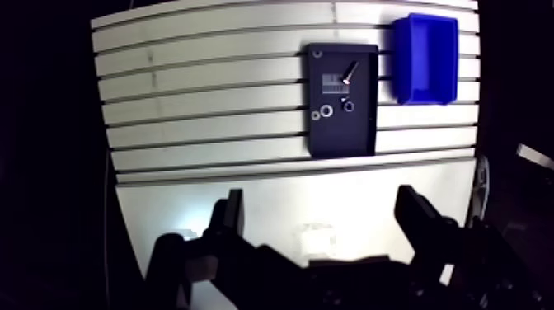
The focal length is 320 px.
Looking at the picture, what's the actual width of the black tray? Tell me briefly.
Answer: About 0.138 metres across.
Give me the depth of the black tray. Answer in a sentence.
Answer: I'd say 0.591 metres.
